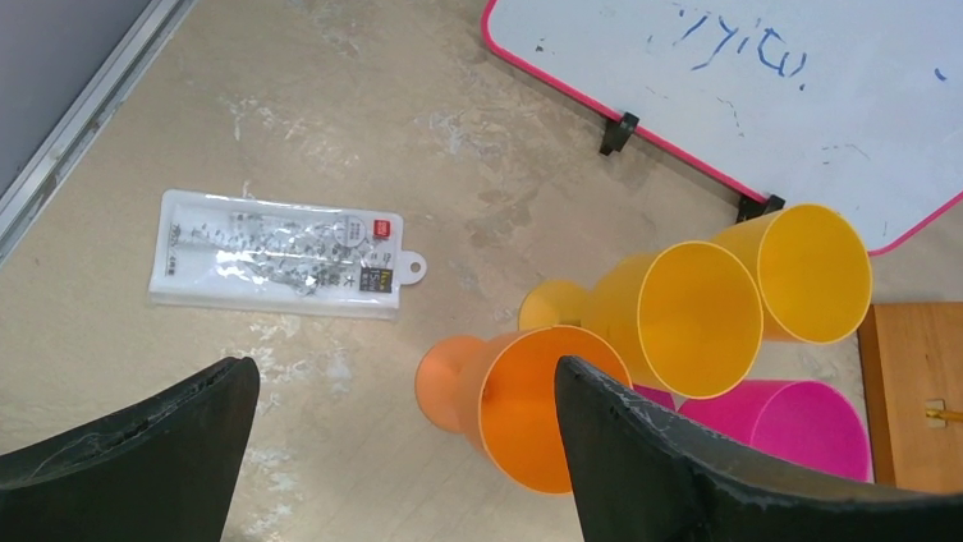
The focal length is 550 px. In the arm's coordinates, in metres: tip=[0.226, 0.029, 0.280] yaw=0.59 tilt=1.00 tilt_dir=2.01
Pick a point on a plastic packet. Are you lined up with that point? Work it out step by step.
Plastic packet: at (253, 256)
Where the gripper would land if lowered vertically: (333, 363)
Offset right in the picture ≈ -0.060 m
Offset up in the picture ≈ 0.075 m
Picture right, in the arm's axes = (cos(yaw), sin(yaw)) = (cos(0.59), sin(0.59)) = (0.831, 0.556)
Picture up, in the arm's axes = (-sin(yaw), cos(yaw)) = (-0.556, 0.831)
Move = offset right × picture right + offset up × picture up = -0.060 × (0.831, 0.556) + 0.075 × (-0.556, 0.831) = (-0.092, 0.029) m
Goal = tip + move = (0.226, 0.029) + (-0.092, 0.029) = (0.134, 0.058) m
Distance to move = √((-0.092)² + 0.029²) = 0.096 m
Lined up (within 0.02 m)? 0.096 ≥ 0.02, so no
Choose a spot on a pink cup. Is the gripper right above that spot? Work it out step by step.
Pink cup: at (792, 417)
Where the gripper would land if lowered vertically: (333, 363)
Offset right in the picture ≈ 0.276 m
Offset up in the picture ≈ -0.032 m
Picture right, in the arm's axes = (cos(yaw), sin(yaw)) = (cos(0.59), sin(0.59)) = (0.831, 0.556)
Picture up, in the arm's axes = (-sin(yaw), cos(yaw)) = (-0.556, 0.831)
Move = offset right × picture right + offset up × picture up = 0.276 × (0.831, 0.556) + (-0.032) × (-0.556, 0.831) = (0.247, 0.127) m
Goal = tip + move = (0.226, 0.029) + (0.247, 0.127) = (0.473, 0.156) m
Distance to move = √(0.247² + 0.127²) = 0.278 m
Lined up (within 0.02 m)? 0.278 ≥ 0.02, so no
